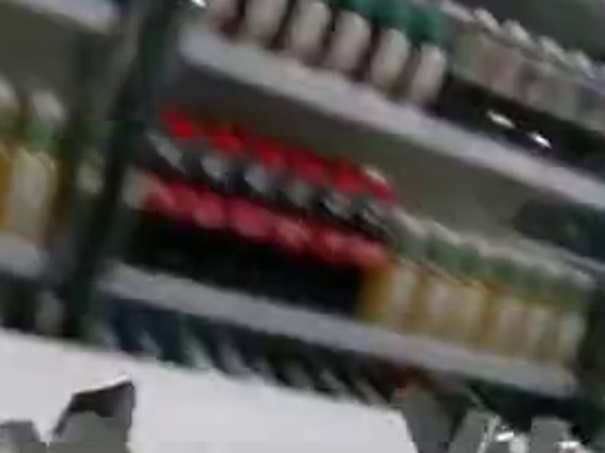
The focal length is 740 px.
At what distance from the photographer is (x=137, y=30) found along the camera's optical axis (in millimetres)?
916

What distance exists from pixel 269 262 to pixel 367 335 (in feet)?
0.670

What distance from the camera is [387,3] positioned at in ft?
3.878

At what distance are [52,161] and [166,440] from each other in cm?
65.0

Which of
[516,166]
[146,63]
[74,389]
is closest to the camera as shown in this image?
[74,389]

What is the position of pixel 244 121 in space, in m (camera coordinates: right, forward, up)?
(-0.115, 1.401, 0.200)

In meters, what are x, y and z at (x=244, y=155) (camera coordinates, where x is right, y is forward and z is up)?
(-0.093, 1.134, 0.110)

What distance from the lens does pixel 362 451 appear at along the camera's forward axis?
56.9 centimetres

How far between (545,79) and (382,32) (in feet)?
1.050

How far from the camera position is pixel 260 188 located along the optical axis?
3.745 feet

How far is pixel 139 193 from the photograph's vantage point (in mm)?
958

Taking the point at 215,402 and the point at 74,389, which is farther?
the point at 215,402

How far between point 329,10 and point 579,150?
0.598 meters

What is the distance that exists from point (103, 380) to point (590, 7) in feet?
3.942

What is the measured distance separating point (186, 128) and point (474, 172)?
78.8 centimetres

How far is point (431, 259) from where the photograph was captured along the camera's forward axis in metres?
1.276

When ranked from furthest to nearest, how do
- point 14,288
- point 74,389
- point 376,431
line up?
point 14,288 → point 376,431 → point 74,389

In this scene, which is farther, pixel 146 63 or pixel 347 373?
pixel 347 373

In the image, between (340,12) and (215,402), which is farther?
(340,12)

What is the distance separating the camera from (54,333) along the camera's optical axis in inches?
36.93

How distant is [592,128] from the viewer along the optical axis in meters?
1.374

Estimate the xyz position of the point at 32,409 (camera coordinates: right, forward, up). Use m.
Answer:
(-0.164, 0.432, -0.111)

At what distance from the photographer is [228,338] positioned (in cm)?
132.5
